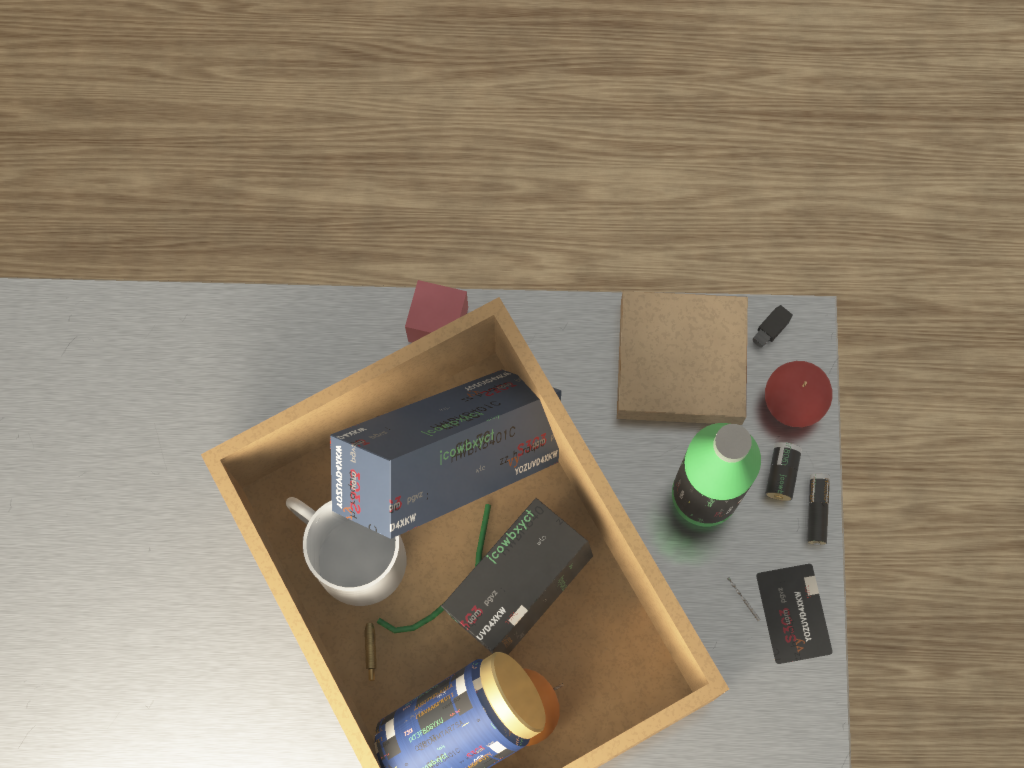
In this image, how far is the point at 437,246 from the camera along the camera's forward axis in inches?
94.85

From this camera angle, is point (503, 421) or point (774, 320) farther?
point (774, 320)

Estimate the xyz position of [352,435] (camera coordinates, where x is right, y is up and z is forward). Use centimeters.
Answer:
(-13.5, -4.3, 133.6)

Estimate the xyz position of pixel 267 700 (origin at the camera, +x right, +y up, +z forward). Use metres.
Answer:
(-0.224, -0.290, 1.450)

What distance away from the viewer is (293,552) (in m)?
1.485

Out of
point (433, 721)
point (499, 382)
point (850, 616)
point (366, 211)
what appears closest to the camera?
point (433, 721)

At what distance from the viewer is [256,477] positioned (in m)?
1.495

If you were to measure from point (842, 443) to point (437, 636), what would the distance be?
103.2 cm

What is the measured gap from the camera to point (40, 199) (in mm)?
2434

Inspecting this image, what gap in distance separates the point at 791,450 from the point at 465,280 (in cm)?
99.2

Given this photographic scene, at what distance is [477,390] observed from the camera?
143.6 centimetres

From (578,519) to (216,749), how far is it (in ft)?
1.289

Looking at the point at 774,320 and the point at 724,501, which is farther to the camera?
the point at 774,320

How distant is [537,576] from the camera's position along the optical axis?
1396 millimetres

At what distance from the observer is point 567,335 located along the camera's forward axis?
5.070 ft

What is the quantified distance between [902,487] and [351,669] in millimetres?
1115

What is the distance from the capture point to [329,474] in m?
1.505

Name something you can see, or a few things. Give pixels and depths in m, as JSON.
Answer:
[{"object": "battery", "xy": [818, 508], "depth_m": 1.478}]
